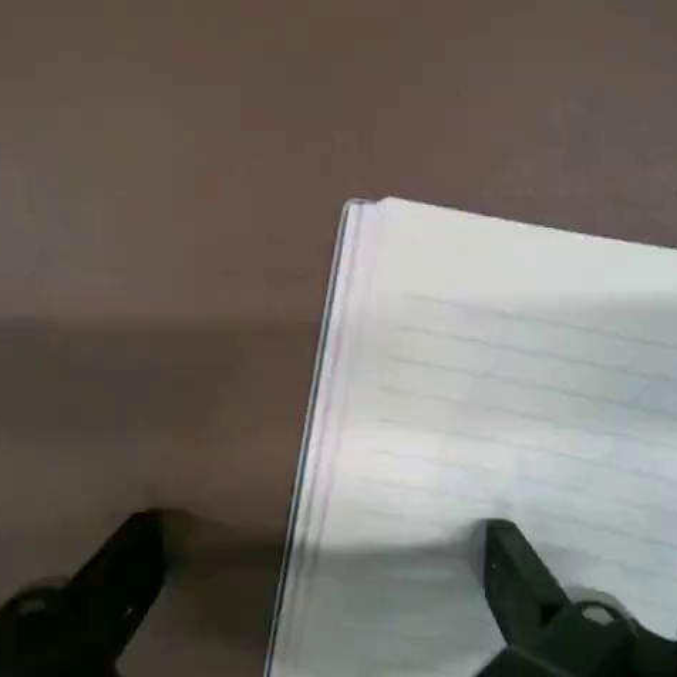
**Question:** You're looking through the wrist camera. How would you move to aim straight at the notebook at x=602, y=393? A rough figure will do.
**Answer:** 7 centimeters right, 4 centimeters up

